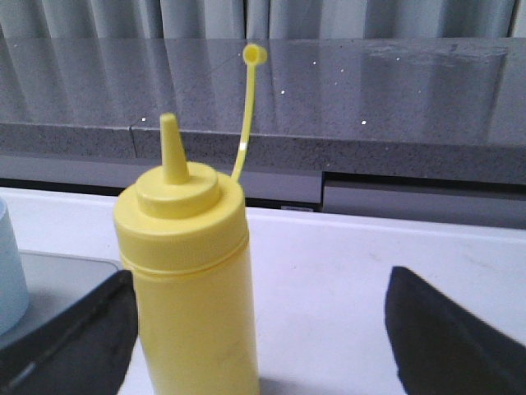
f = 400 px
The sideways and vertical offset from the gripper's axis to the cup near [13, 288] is 17.3 cm left and 9.2 cm down.
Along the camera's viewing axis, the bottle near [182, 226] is 16.8 cm out.
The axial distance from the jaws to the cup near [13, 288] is 13.9 cm.
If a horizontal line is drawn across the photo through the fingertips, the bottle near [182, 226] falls above it.
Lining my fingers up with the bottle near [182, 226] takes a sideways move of 3.6 cm left.
